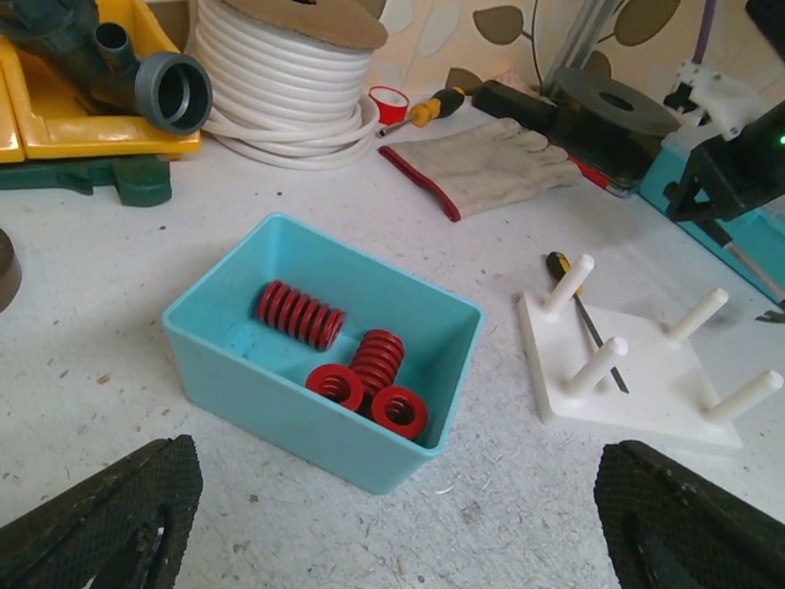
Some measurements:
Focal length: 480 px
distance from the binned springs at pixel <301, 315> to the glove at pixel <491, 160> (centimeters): 34
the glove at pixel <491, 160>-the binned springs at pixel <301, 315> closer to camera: binned springs
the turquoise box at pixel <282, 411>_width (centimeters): 14
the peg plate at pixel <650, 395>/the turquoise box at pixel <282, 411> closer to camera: turquoise box
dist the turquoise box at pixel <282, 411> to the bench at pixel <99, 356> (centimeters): 12
